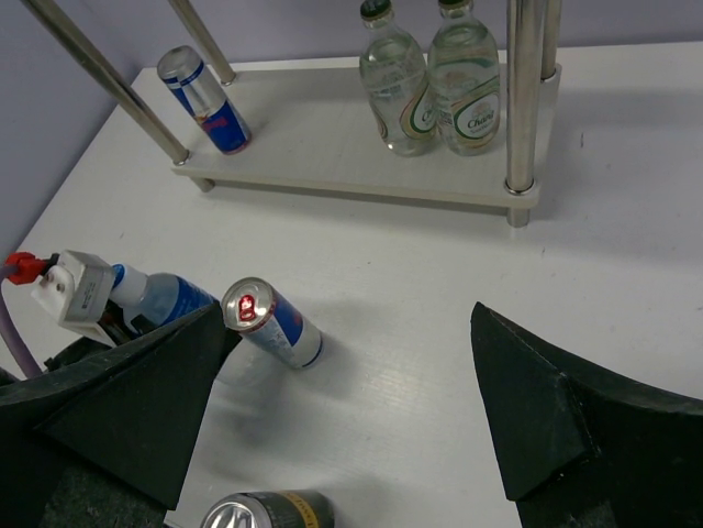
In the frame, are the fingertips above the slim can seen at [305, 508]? yes
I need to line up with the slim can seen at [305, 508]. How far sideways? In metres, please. 0.04 metres left
